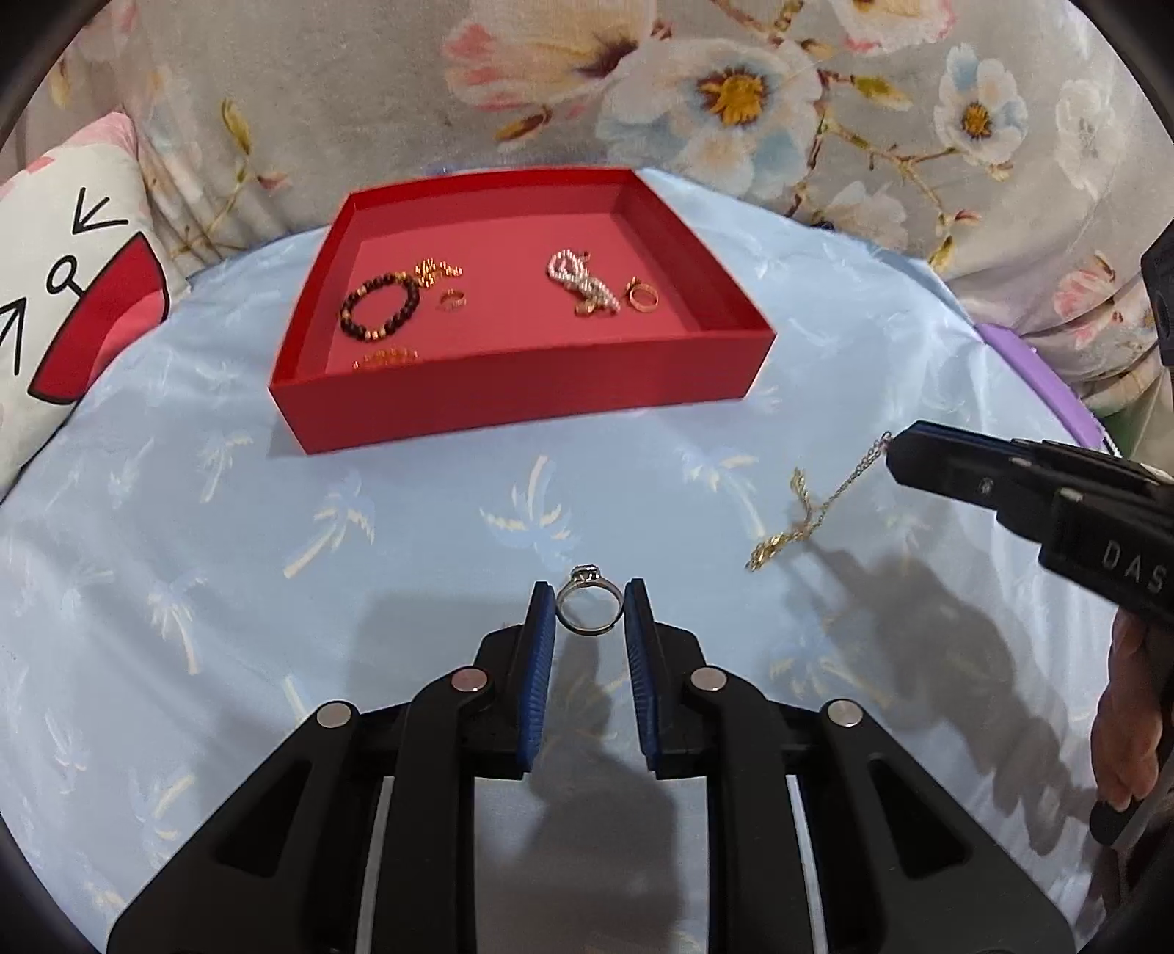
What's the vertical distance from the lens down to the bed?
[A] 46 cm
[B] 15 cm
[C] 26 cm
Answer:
[B]
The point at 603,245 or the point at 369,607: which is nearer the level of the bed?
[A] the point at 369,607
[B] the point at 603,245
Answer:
[A]
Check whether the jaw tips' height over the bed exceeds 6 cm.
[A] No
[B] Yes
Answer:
[A]
